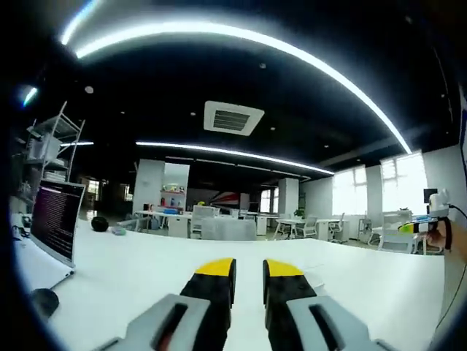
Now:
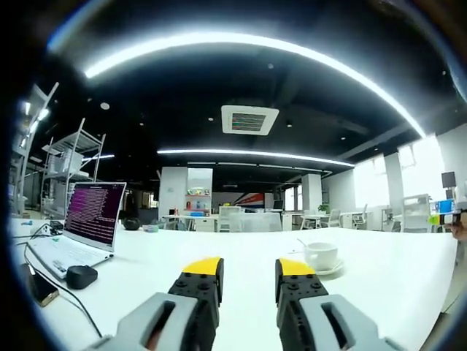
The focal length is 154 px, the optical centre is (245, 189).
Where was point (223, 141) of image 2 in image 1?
[203, 138]
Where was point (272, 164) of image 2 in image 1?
[251, 165]
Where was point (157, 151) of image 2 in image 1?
[136, 142]
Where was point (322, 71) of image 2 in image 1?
[315, 77]
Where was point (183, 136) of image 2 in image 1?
[163, 129]
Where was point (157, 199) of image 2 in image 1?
[132, 192]
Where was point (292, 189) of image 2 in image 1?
[268, 191]
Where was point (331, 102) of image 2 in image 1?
[319, 109]
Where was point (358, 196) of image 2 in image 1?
[335, 204]
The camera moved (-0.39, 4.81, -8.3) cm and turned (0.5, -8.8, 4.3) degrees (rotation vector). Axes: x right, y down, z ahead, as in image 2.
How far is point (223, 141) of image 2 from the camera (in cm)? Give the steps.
Same point in image 1: (203, 138)
Lens distortion: small
With the camera's turn undone = (203, 138) rotated by (-0.5, 8.8, -4.3) degrees = (224, 143)
Shift in y = 143 - 141 = 2 px, too small to triangulate
Estimated depth: about 362.3 cm
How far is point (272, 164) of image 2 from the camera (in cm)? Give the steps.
Same point in image 1: (251, 165)
Lens distortion: small
With the camera's turn undone = (251, 165) rotated by (-0.5, 8.8, -4.3) degrees = (273, 165)
Shift in x = 273 - 272 = 1 px, too small to triangulate
Estimated depth: about 543.7 cm
